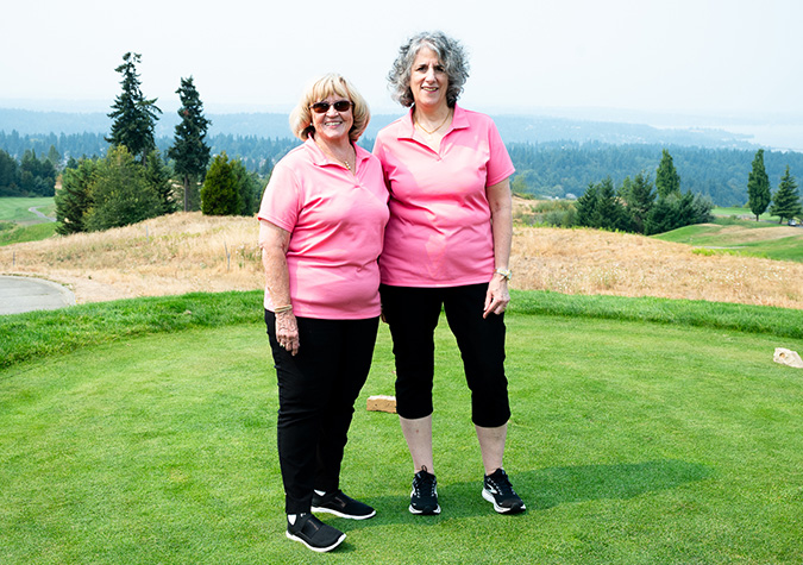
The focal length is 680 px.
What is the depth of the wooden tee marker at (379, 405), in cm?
394.5
